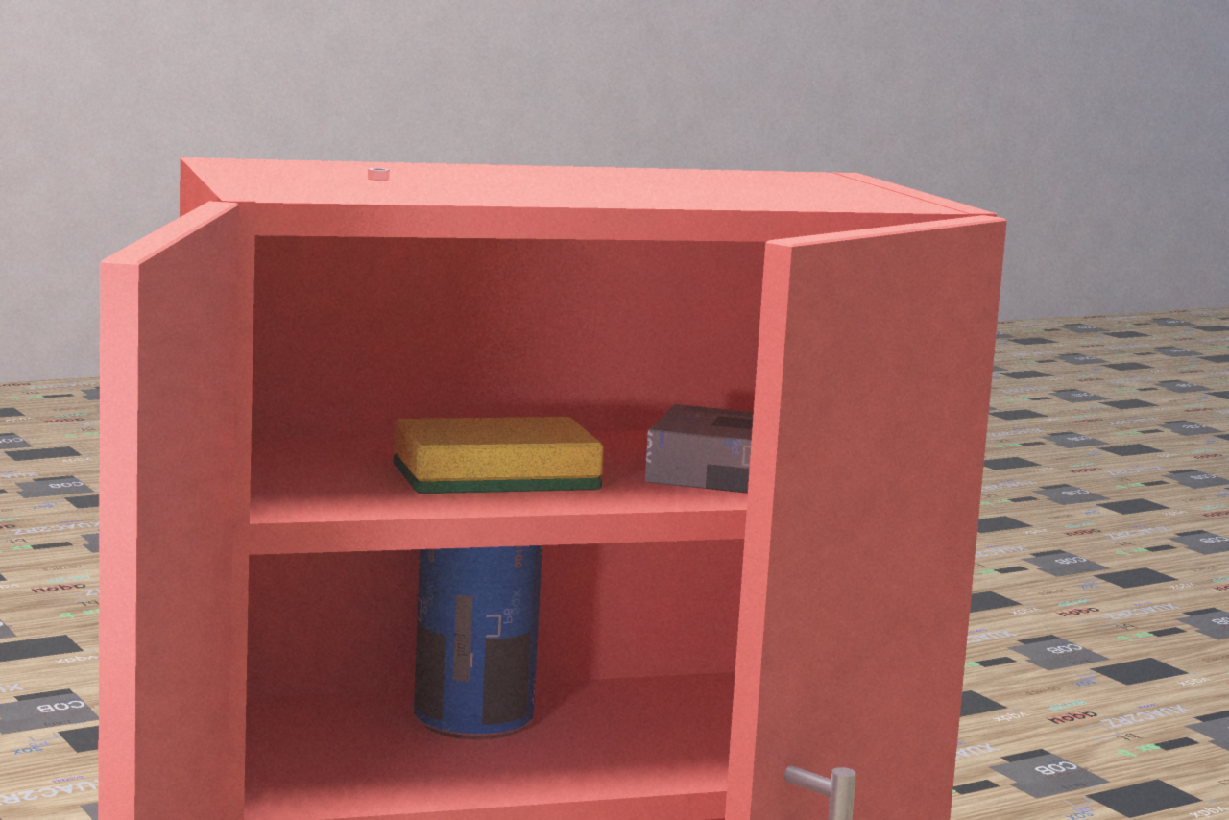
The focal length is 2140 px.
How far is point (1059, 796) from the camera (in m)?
1.949
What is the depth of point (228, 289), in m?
0.945
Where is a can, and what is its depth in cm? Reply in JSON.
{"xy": [477, 639], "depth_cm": 113.4}
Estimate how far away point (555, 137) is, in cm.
384.0
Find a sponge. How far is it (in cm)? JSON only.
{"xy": [497, 454], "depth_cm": 106.9}
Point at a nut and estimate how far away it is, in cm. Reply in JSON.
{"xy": [378, 174], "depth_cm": 107.0}
